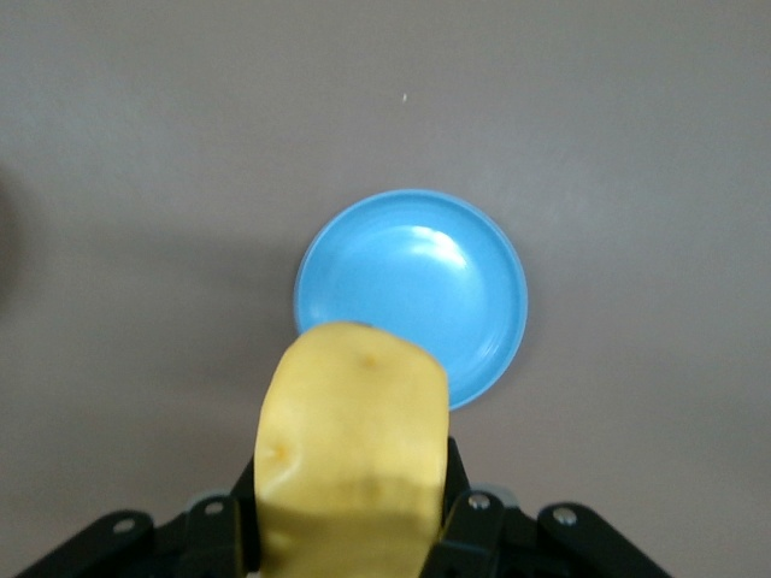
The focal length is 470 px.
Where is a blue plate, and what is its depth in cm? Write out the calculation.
Position in the image: (413, 264)
Edges: (318, 234), (522, 338)
Apparent size = √((522 − 318)² + (338 − 234)²) = 229 px
Physical size ≈ 19.4 cm
Distance = focal length × physical size / apparent size = 470 × 19.4 / 229 = 39.8 cm
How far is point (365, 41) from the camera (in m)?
0.393
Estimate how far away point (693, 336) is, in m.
0.401
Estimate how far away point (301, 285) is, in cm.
40.9
